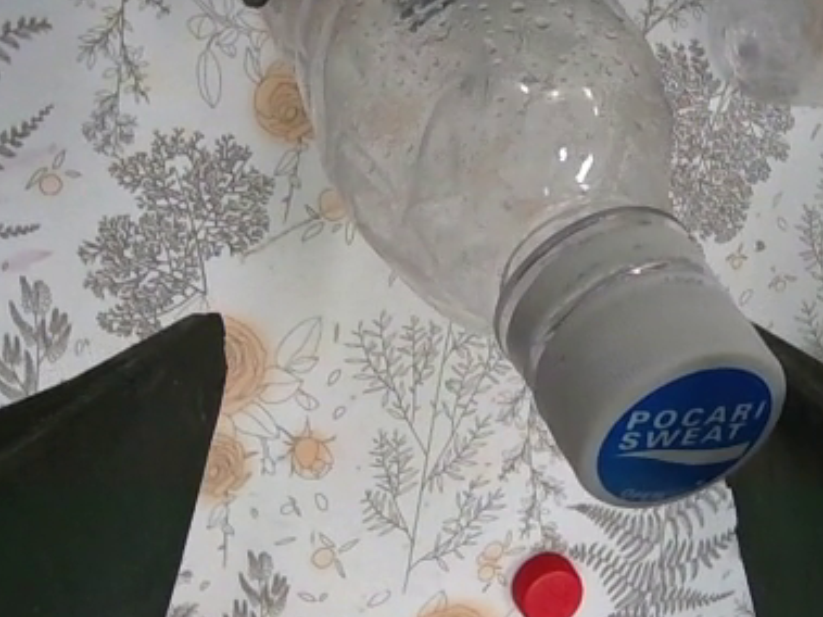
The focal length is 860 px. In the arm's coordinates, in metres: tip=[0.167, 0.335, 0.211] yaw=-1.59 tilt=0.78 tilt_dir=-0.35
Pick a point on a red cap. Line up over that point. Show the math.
Red cap: at (548, 592)
Where the gripper would land: (461, 332)
Error right in the picture ≈ 0.101 m
Error up in the picture ≈ -0.181 m
Picture right, in the arm's axes = (cos(yaw), sin(yaw)) = (cos(-1.59), sin(-1.59)) = (-0.019, -1.000)
Picture up, in the arm's axes = (-sin(yaw), cos(yaw)) = (1.000, -0.019)
Move = error right * picture right + error up * picture up = 0.101 * (-0.019, -1.000) + (-0.181) * (1.000, -0.019) = (-0.183, -0.098) m
New position = tip + move = (0.167, 0.335) + (-0.183, -0.098) = (-0.016, 0.237) m
Distance to move = sqrt((-0.183)^2 + (-0.098)^2) = 0.208 m
Lined up before moving (within 0.02 m)? 0.208 >= 0.02, so no
